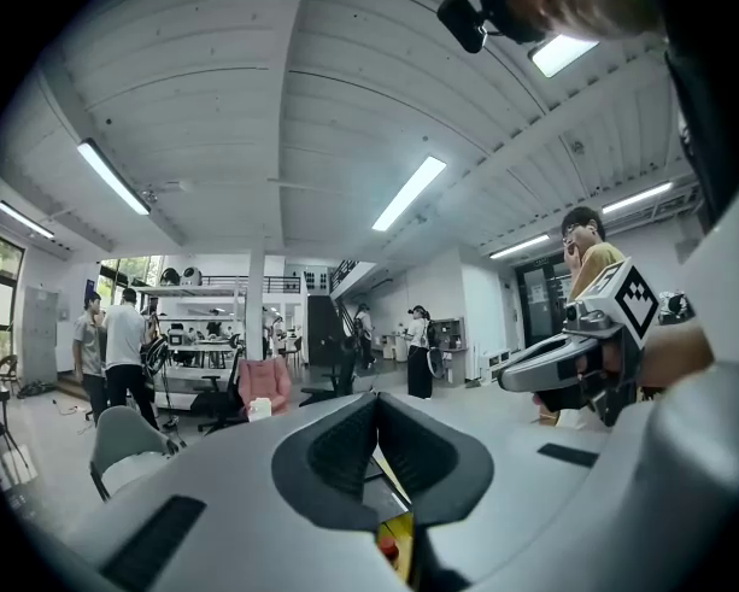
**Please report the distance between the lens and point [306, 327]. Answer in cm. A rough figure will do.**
470 cm

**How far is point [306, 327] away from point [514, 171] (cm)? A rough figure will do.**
516 cm

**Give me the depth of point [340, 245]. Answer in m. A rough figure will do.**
3.44 m

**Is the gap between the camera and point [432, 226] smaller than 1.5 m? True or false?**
false

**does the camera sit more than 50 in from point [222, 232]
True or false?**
true

